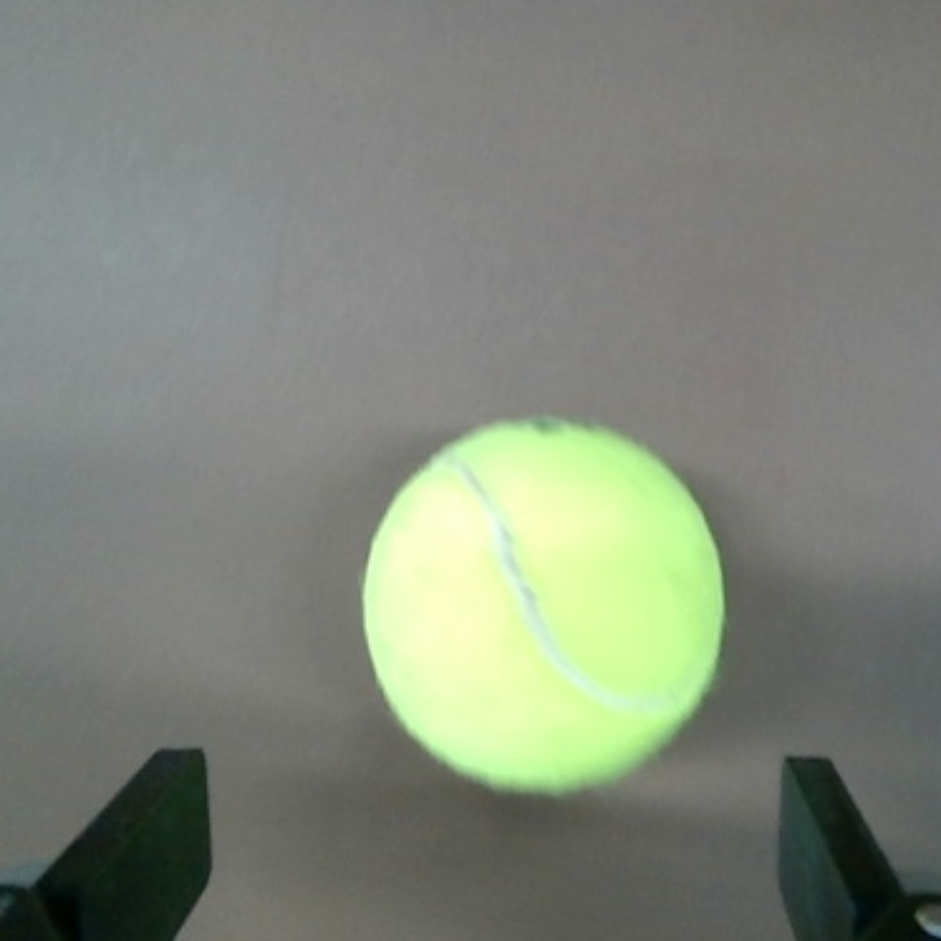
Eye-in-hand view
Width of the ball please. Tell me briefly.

Around 2.7 in, I'd say.

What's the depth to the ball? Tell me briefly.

Roughly 6.7 in.

